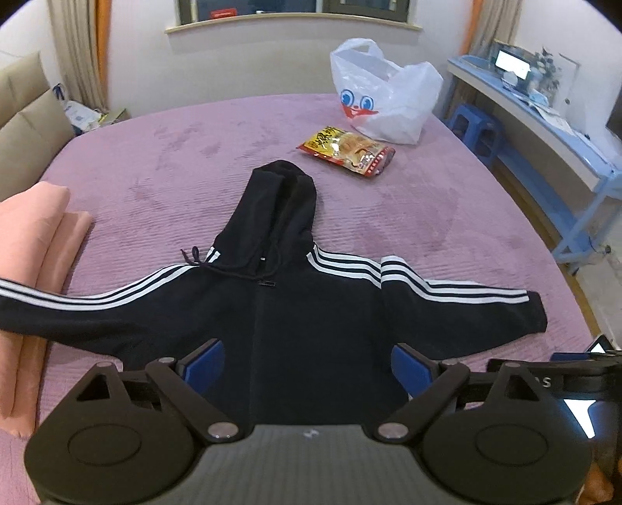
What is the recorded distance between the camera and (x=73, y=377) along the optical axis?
41.2 centimetres

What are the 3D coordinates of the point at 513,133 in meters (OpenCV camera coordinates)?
(1.557, -1.068, 1.610)

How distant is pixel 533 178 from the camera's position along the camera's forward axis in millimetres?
1526

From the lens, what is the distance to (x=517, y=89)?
45.30 inches

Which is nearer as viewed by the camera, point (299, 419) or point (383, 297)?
point (299, 419)

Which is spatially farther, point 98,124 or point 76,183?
point 98,124

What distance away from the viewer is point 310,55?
1.481 m

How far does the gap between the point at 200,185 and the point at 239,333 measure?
1.546ft

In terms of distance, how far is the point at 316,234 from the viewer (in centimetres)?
64.1

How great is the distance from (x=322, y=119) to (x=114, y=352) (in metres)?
1.014

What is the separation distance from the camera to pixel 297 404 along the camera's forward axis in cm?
42.1

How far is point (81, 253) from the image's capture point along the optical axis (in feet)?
1.958

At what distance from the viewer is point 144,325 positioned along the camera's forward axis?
0.475 m

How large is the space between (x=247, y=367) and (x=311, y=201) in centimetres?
38.3

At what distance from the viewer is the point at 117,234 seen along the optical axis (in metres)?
0.636

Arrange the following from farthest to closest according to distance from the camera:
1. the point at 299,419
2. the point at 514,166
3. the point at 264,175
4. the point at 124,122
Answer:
the point at 514,166 > the point at 124,122 > the point at 264,175 > the point at 299,419

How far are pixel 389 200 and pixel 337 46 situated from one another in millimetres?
1478

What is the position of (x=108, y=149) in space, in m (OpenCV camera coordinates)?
(-0.840, -0.519, 0.921)

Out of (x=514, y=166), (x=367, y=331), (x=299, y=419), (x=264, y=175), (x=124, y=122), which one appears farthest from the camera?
(x=514, y=166)

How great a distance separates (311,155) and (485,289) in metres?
0.612

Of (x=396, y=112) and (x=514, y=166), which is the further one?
(x=514, y=166)

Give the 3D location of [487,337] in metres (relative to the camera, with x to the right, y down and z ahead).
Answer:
(0.350, 0.125, 0.483)

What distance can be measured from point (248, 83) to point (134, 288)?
5.398 ft
